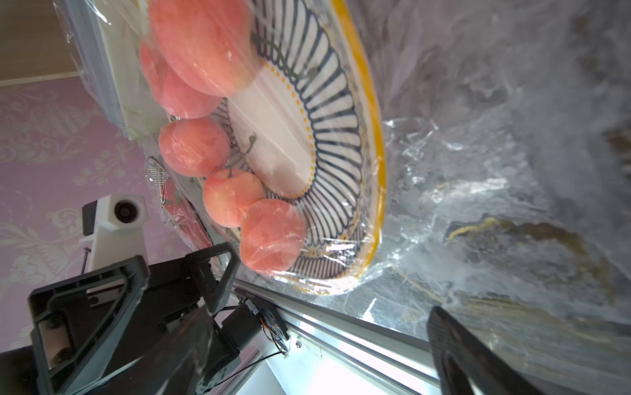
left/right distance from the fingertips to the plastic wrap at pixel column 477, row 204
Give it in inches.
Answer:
2.6 in right
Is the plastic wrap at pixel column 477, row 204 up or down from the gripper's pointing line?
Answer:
up
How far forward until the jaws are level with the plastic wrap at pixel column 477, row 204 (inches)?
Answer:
roughly 0.7 in
